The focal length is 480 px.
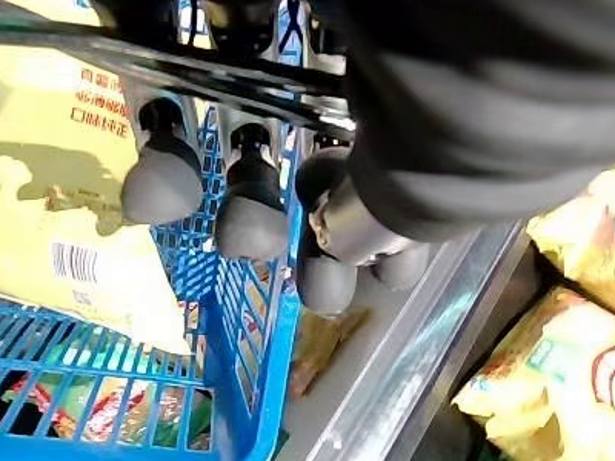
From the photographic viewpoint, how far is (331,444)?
341mm

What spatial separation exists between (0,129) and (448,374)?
0.351 meters

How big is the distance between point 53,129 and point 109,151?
0.113ft

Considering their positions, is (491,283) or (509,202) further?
(491,283)

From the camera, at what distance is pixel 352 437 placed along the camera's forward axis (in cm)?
34.3

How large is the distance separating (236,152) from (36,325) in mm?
248

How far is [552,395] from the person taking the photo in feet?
1.312

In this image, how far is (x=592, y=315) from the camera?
44.1 centimetres

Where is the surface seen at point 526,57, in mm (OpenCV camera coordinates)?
(22, -17, 53)

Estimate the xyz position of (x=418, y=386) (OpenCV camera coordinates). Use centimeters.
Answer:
(8.3, 11.7, 36.1)

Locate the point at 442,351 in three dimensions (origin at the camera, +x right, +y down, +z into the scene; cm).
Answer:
(10.3, 9.4, 37.6)

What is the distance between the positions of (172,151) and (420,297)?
0.315 meters

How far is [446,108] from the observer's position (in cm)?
5.9

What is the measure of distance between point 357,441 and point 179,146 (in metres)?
0.289

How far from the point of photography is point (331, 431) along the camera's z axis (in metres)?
0.346

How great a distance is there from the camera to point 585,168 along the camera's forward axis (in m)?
0.066

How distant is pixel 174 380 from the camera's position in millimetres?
298

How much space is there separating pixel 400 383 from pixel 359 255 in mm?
278

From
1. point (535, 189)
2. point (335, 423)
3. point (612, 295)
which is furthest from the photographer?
point (612, 295)

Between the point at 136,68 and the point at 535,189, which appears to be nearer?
the point at 535,189

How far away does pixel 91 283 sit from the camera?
0.929 ft

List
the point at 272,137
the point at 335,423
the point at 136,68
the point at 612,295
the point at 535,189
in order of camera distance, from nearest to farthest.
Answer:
the point at 535,189
the point at 136,68
the point at 272,137
the point at 335,423
the point at 612,295

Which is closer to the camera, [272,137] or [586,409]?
[272,137]
